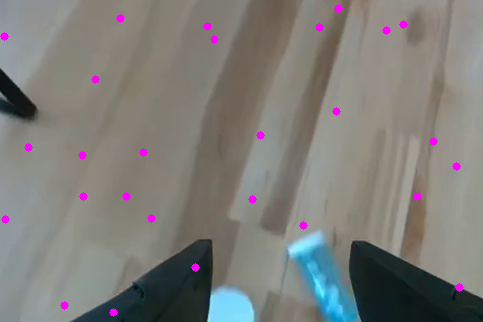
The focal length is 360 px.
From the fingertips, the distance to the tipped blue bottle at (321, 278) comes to 15.2 cm.
